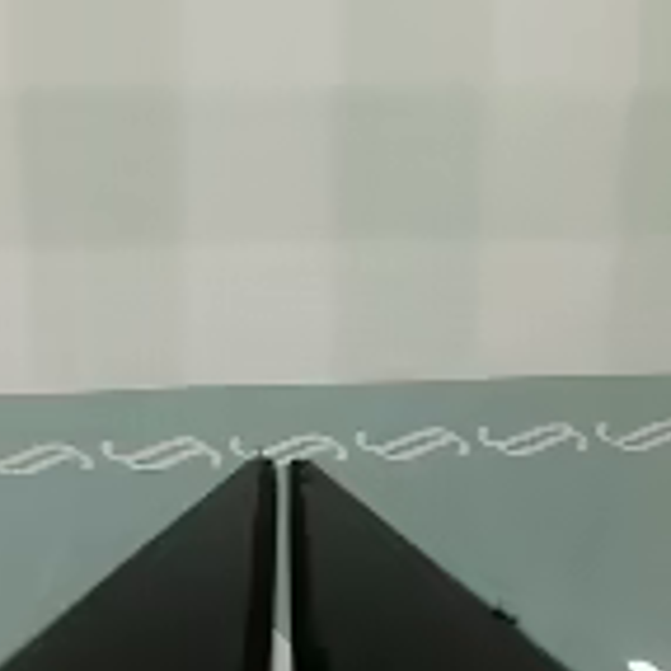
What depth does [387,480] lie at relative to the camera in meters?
0.323

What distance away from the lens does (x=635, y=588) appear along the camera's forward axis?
0.345m

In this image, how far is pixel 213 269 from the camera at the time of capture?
0.298m

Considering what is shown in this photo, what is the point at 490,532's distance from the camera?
332 millimetres

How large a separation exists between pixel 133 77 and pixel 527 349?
0.130 metres

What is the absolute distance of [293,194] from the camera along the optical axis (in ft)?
0.968

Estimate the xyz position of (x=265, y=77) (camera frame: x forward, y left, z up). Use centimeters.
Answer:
(28.5, 1.8, 6.6)

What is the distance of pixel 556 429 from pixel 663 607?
7.1cm

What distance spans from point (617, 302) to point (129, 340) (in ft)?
0.444

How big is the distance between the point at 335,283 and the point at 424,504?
0.072 metres

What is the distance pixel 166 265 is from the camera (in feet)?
0.969

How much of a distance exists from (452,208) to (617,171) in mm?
46

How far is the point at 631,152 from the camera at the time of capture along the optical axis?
0.306m

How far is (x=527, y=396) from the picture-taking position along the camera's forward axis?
0.322m

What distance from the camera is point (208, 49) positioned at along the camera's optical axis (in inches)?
11.07

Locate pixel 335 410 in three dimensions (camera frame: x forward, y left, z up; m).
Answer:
(0.314, 0.000, -0.021)

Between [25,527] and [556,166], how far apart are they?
0.575ft

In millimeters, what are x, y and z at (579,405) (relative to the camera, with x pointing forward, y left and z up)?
(325, -70, -20)
